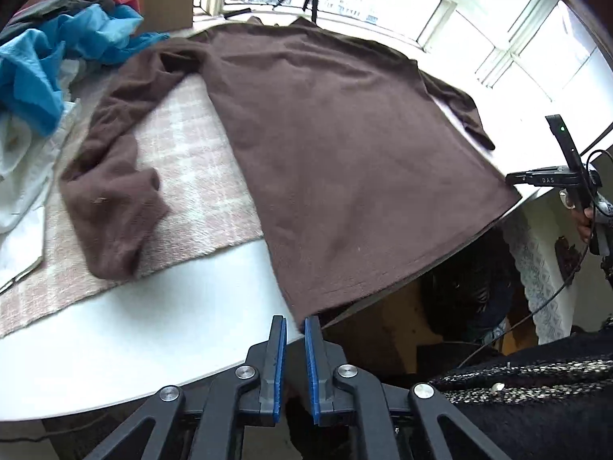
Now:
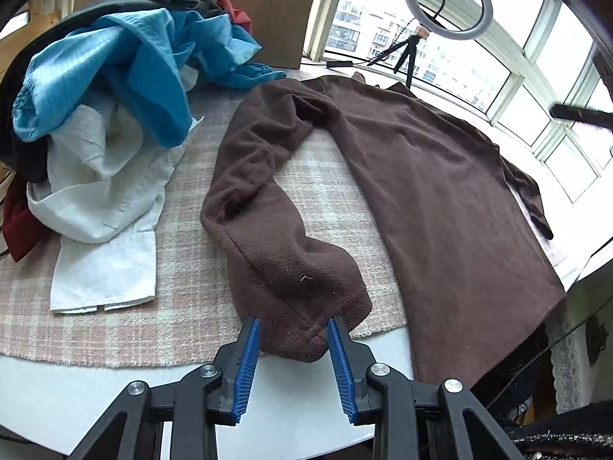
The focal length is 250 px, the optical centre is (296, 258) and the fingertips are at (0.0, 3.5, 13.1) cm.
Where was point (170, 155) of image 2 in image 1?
[53, 140]
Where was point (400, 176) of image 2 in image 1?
[272, 95]
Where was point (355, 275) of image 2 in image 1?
[143, 185]
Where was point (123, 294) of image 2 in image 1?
[23, 264]
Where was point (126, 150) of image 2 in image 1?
[21, 148]
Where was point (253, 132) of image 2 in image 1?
[112, 96]
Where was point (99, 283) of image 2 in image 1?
[11, 261]
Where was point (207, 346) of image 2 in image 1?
[76, 287]
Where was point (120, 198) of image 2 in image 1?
[21, 188]
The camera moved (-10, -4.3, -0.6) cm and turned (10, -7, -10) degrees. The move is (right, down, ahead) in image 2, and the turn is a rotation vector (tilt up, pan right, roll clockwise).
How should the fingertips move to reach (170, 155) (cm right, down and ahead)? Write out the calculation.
Match in image 1: (53, 140)
Lens distortion: too large to triangulate
Estimated depth ≈ 20.9 cm
Right of the camera ≈ -12.4 cm
Down from the camera ≈ -10.2 cm
Offset = (right, down, depth) − fingertips = (-12.4, -10.2, 20.9) − (0.0, 3.5, 13.1) = (-12.4, -13.7, 7.8) cm
Is that point where the fingertips would close? no
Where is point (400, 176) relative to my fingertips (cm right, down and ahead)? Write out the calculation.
Match in image 1: (272, 95)
Lens distortion: too large to triangulate
Estimated depth ≈ 28.3 cm
Right of the camera ≈ 13.2 cm
Down from the camera ≈ -10.4 cm
Offset = (right, down, depth) − fingertips = (13.2, -10.4, 28.3) − (0.0, 3.5, 13.1) = (13.2, -13.9, 15.2) cm
Is that point where the fingertips would close? no
